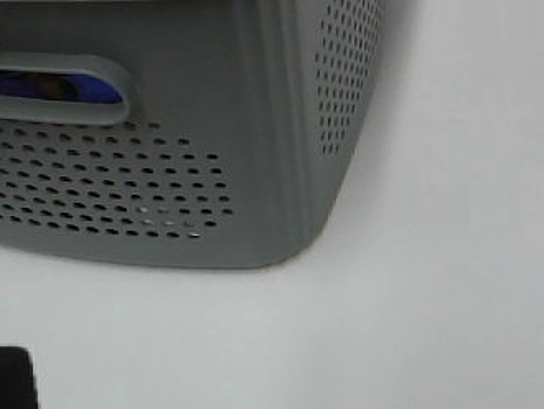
The distance between the lens and the spot at pixel x=371, y=239 is 18 inches.
The estimated distance from the spot at pixel x=213, y=178 to the grey perforated basket at x=251, y=76 is 3 inches.
Between the spot at pixel x=371, y=239 and the spot at pixel x=520, y=132, the distance is 5 inches.
The estimated depth of the grey perforated basket at x=251, y=76 from the camera is 13 inches.
Comparing the spot at pixel x=65, y=296 with the spot at pixel x=213, y=178, the nearer to the camera is the spot at pixel x=213, y=178.
From where the picture was taken, the spot at pixel x=436, y=284 is about 17 inches away.
For the spot at pixel x=157, y=152 versus the spot at pixel x=89, y=43, closer to the camera is the spot at pixel x=89, y=43.
